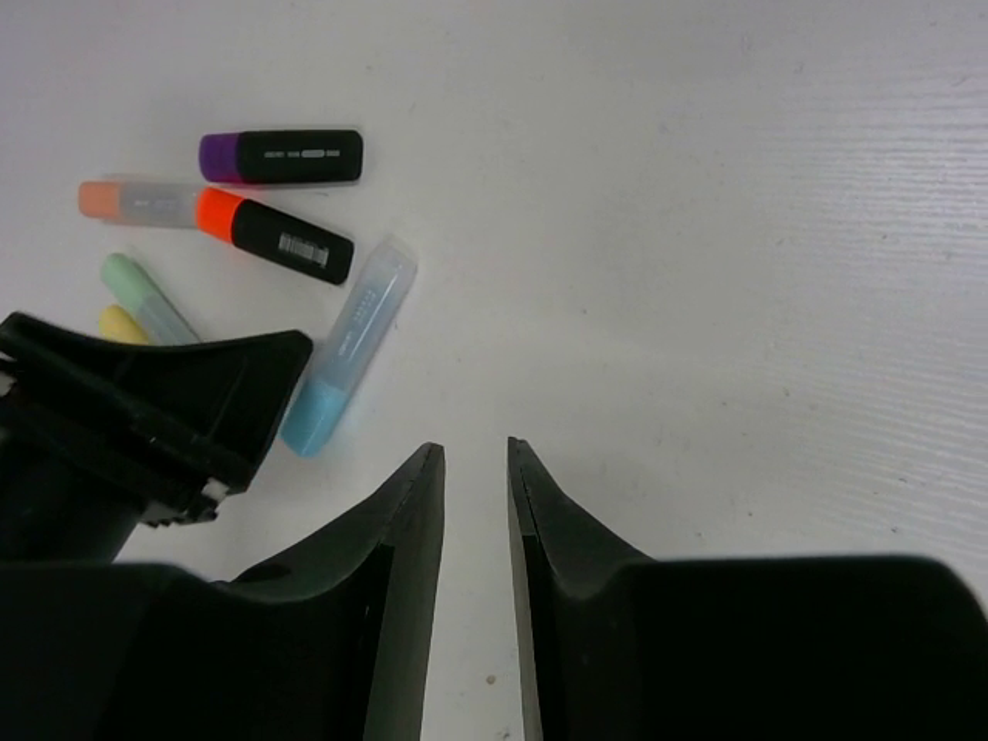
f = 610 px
[request] Relative to the light blue highlighter located at (386, 278), is a rightward gripper move in the camera view a move away from or toward it?
[reply] away from
[request] To set a cup at the far right of the pair in the image, next to which object should it go, the light blue highlighter located at (386, 278) or the yellow highlighter located at (118, 328)?
[reply] the light blue highlighter
